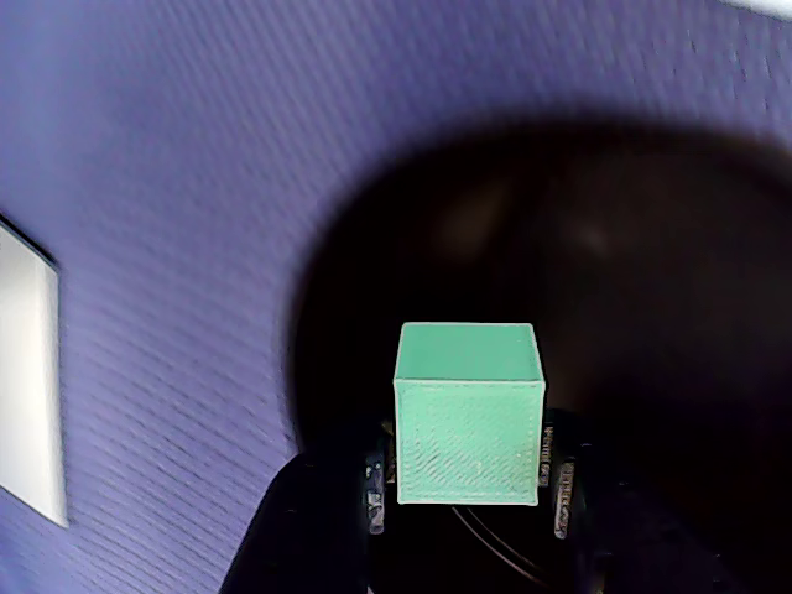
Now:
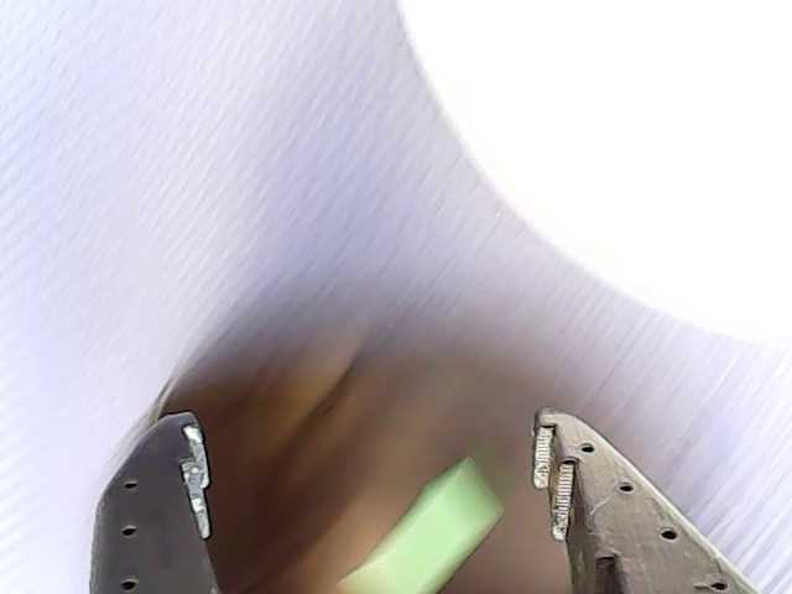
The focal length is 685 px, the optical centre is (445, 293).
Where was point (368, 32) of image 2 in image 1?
out of view
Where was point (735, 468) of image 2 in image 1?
out of view
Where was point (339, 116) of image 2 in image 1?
out of view
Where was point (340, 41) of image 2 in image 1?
out of view
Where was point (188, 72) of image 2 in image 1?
out of view
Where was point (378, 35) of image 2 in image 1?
out of view
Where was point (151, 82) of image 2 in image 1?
out of view
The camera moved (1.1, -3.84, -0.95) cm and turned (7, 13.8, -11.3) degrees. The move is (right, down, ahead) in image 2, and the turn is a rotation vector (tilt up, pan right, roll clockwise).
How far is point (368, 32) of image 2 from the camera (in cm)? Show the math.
Same point in image 1: out of view, so can't triangulate
Depth: about 20.6 cm
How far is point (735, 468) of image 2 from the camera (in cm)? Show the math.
Same point in image 1: out of view, so can't triangulate
Depth: about 20.6 cm
